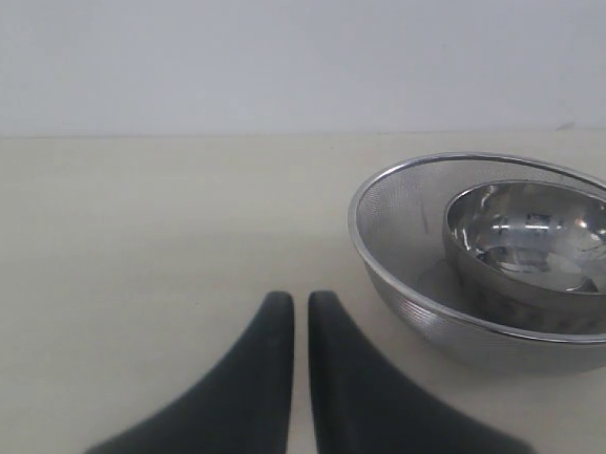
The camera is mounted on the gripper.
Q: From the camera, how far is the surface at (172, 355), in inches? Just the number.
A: 14.0
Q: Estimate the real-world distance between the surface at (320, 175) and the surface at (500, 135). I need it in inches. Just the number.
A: 10.1
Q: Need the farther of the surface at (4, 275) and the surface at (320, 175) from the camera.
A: surface at (320, 175)
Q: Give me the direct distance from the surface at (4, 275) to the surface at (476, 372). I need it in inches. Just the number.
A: 14.6
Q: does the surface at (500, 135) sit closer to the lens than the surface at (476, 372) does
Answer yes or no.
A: no
